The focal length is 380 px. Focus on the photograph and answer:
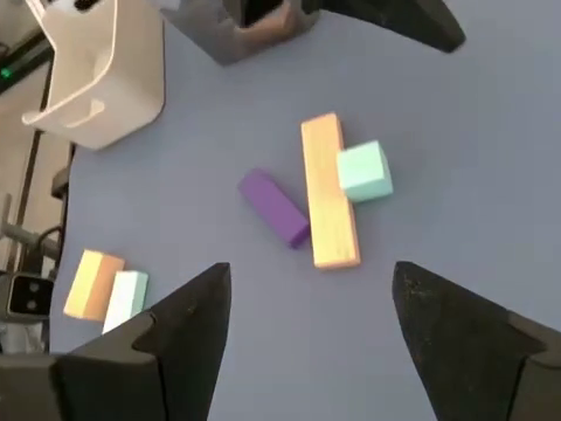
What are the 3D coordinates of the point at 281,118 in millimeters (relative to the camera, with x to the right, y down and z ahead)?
(0, -81, 334)

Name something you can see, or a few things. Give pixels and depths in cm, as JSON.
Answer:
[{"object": "purple block", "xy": [275, 209], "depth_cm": 28.9}, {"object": "mint cube", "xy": [365, 172], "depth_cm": 24.7}, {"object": "salmon-orange bar", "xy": [329, 192], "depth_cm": 26.9}]

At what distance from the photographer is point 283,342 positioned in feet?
0.870

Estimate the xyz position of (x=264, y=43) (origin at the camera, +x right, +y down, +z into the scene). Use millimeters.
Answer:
(-15, -161, 365)

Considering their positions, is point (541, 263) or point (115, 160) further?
point (115, 160)

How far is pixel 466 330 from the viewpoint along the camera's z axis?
0.071 metres

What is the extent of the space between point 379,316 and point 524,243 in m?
0.094

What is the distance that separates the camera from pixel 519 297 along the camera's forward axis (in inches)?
8.29

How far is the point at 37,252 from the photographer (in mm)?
400

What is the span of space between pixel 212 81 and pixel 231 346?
26.7 cm

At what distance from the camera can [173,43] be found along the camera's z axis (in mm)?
454

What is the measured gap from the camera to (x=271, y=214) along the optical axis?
0.289 m

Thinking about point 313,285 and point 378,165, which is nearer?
point 378,165

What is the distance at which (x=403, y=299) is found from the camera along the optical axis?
0.098 m

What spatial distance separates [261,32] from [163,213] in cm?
19.5

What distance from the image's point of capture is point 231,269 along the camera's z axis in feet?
1.003

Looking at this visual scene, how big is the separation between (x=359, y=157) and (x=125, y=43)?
10.75 inches

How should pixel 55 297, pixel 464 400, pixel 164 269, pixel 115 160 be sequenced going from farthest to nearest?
pixel 115 160 → pixel 55 297 → pixel 164 269 → pixel 464 400
